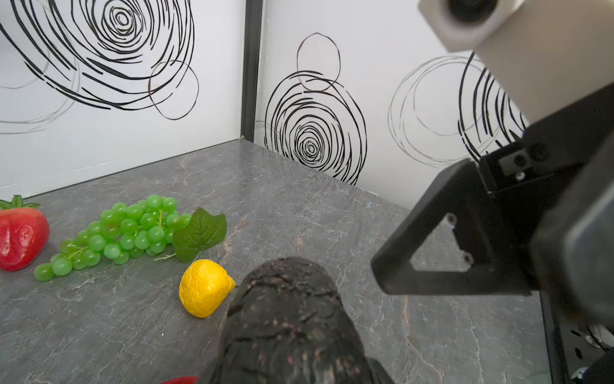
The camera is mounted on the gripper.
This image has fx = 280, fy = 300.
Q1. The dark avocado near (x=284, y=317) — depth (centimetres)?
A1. 7.7 centimetres

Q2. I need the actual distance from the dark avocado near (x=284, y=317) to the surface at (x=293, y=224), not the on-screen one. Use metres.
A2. 0.400 metres

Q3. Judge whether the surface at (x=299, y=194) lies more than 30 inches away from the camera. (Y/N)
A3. N

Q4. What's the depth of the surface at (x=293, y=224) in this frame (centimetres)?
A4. 47.6 centimetres

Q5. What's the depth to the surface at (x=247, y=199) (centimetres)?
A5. 52.1 centimetres

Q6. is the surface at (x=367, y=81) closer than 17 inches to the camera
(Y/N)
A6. N

